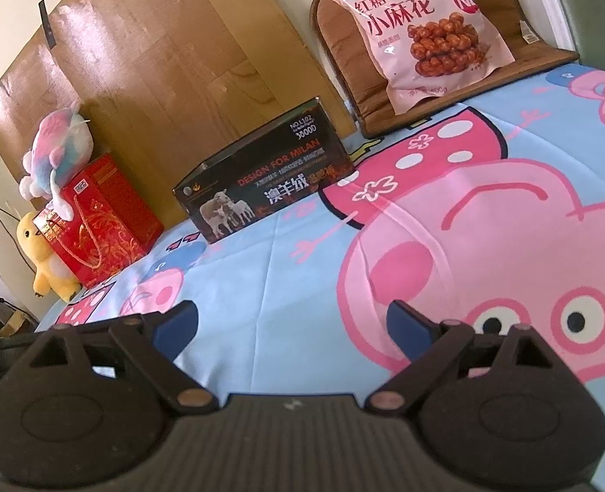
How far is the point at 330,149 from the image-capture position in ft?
1.101

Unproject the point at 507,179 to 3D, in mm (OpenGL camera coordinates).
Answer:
(149, 46, -198)

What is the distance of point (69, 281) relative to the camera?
1.963ft

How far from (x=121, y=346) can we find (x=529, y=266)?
18.2 centimetres

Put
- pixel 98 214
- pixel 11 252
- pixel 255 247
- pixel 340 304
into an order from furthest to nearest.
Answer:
1. pixel 11 252
2. pixel 98 214
3. pixel 255 247
4. pixel 340 304

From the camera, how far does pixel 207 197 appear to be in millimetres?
369

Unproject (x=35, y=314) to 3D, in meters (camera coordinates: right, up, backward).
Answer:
(-0.738, -0.206, -0.663)

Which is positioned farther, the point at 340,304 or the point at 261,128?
the point at 261,128

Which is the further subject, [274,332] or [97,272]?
[97,272]

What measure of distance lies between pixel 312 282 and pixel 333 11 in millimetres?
428

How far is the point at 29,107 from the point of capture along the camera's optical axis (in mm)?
482

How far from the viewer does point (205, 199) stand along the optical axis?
1.217ft

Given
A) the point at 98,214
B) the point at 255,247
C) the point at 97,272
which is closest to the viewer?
the point at 255,247

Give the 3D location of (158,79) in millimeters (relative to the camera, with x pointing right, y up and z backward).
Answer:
(-251, 288, -473)

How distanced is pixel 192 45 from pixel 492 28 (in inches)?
18.87

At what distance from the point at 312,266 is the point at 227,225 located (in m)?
0.173

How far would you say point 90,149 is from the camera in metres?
0.493

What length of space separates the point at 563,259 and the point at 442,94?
34.6 cm

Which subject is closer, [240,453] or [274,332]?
[240,453]

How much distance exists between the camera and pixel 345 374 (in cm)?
16.1

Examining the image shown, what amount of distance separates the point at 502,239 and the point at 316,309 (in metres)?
0.126

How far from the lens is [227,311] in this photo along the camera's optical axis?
262 millimetres

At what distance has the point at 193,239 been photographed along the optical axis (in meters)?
0.459
